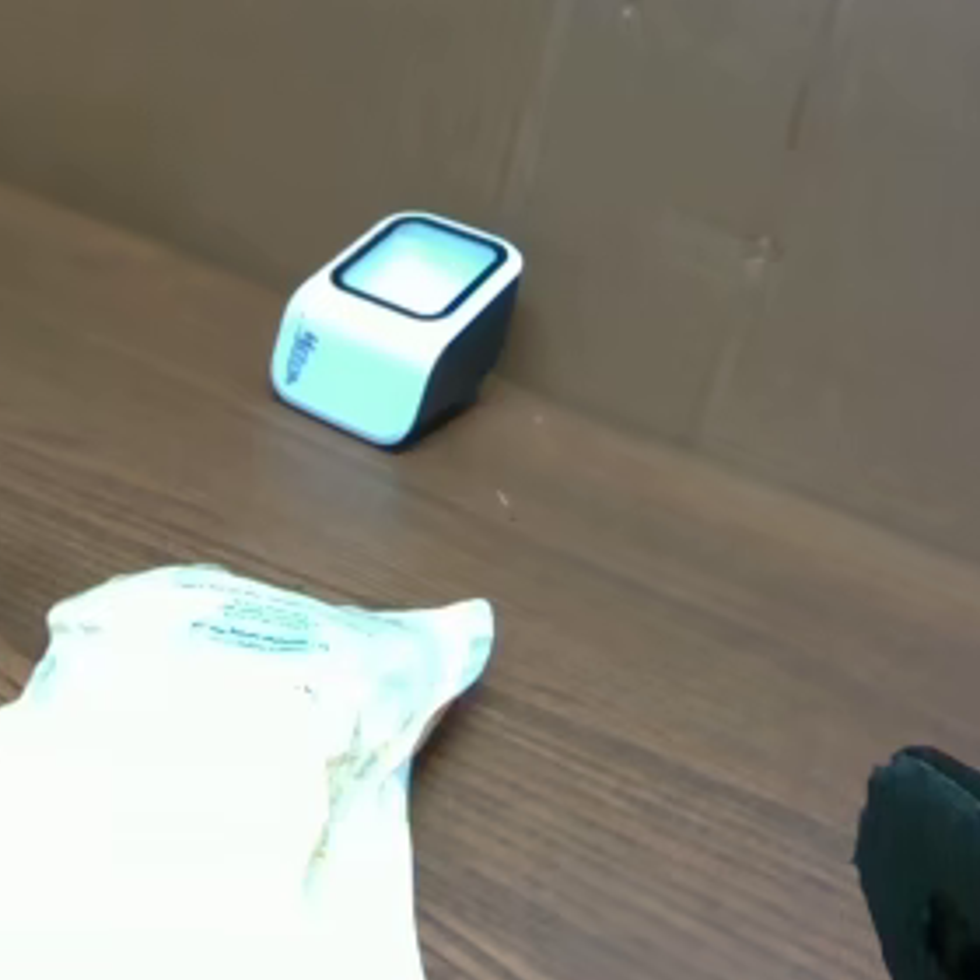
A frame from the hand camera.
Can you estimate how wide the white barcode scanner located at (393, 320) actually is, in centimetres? 11.0
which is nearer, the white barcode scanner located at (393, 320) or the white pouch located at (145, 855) white pouch
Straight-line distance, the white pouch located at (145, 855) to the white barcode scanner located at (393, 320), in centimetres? 32.6
